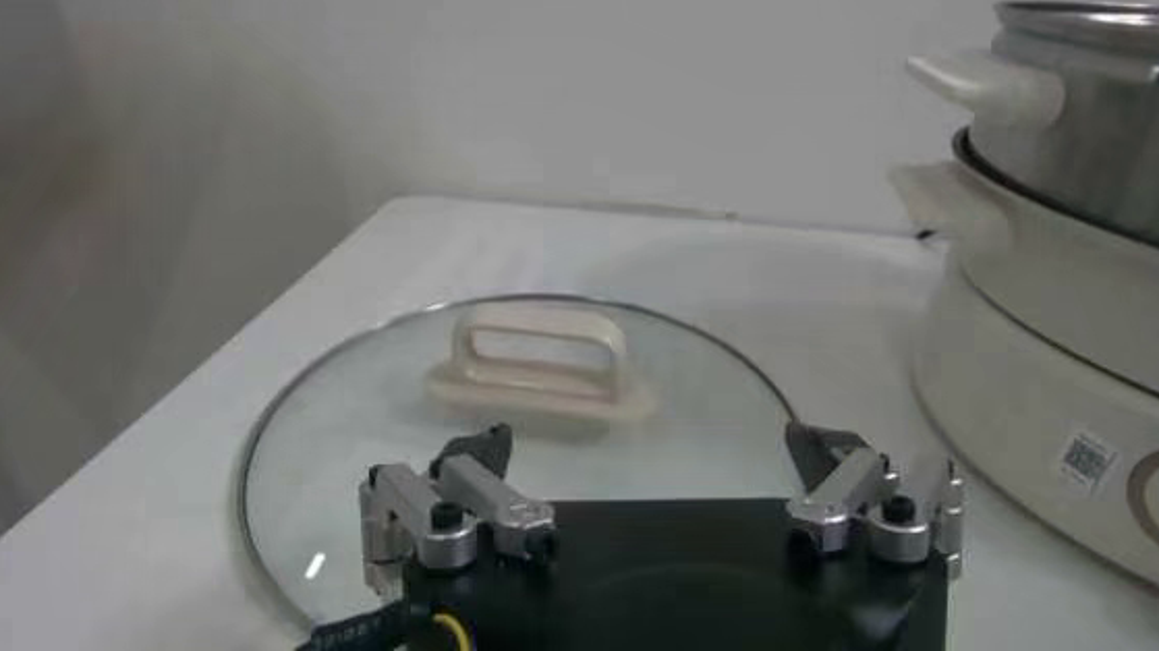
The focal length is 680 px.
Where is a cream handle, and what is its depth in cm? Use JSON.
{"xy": [1012, 94], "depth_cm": 28.0}
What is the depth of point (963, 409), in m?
0.345
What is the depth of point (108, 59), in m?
0.631
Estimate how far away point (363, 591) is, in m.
0.269
